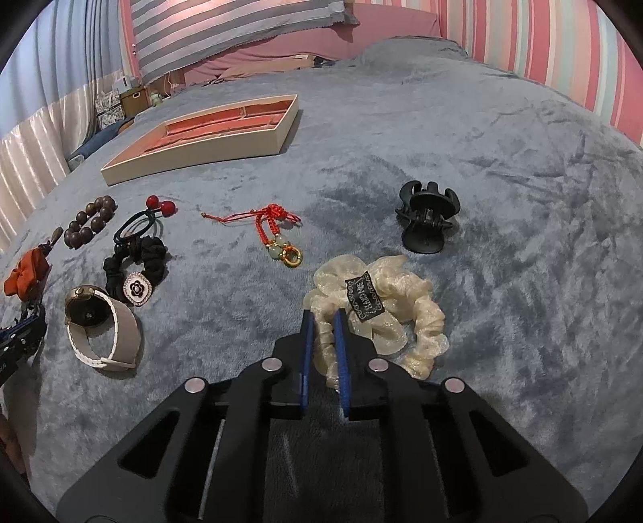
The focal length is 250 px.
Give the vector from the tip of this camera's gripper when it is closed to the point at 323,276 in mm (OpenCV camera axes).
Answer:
(0, -24, 16)

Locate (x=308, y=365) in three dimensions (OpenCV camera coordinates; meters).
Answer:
(-0.004, 0.038, 0.081)

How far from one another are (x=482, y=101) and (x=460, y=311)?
390 millimetres

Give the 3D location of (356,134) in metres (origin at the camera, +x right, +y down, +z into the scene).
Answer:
(0.049, -0.168, 0.314)

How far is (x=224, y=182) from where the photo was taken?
0.247 metres

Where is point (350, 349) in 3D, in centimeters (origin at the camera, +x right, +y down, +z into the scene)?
(1.1, 3.5, 9.0)

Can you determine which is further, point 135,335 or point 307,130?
point 307,130

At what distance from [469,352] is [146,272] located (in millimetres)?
217

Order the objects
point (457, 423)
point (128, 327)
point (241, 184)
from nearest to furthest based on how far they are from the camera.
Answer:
point (457, 423)
point (128, 327)
point (241, 184)

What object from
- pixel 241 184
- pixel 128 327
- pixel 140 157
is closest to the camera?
pixel 128 327

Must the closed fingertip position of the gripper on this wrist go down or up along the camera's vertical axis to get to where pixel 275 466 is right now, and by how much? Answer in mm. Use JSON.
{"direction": "down", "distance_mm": 58}

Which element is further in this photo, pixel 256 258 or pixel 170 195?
pixel 170 195

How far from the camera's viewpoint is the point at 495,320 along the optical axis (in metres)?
0.118

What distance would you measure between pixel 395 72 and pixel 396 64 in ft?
0.183

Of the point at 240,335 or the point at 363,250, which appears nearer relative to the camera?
the point at 240,335

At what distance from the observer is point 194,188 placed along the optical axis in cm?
24.5

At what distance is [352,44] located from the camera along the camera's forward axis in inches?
50.38

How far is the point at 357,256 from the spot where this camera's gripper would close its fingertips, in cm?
5.6

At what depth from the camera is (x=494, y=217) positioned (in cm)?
17.3

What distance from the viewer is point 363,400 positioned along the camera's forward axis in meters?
0.065

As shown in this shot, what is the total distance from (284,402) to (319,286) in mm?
83

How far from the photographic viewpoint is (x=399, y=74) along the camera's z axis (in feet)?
2.142

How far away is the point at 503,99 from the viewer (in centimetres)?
26.6

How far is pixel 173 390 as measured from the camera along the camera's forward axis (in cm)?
10.5

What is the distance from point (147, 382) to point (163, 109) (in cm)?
123.8

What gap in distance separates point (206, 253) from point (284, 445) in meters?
0.140

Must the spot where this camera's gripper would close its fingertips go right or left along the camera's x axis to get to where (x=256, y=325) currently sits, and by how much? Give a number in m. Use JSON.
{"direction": "left", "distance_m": 0.038}
